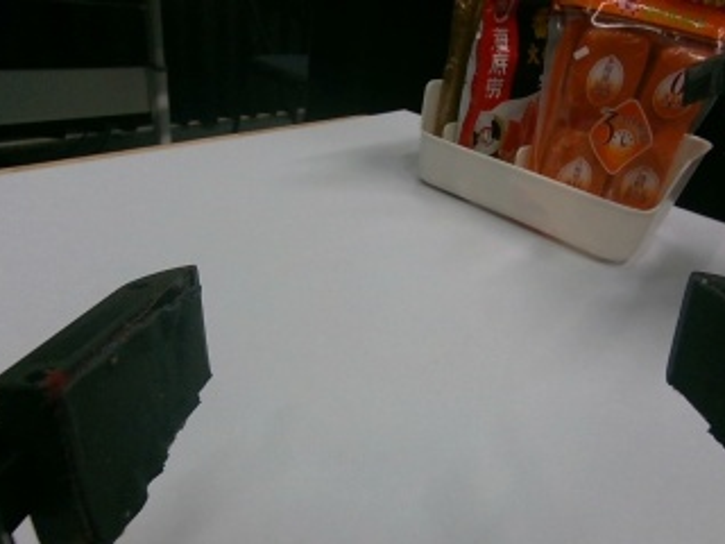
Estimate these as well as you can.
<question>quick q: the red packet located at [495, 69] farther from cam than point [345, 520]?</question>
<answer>Yes.</answer>
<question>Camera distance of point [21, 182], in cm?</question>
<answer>37.3 centimeters or so.</answer>
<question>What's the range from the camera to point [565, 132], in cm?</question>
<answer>It's 38.5 centimeters away.</answer>
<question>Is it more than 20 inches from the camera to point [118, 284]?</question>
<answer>No.</answer>
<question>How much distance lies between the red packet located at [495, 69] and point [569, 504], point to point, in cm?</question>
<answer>That's roughly 34.3 centimeters.</answer>
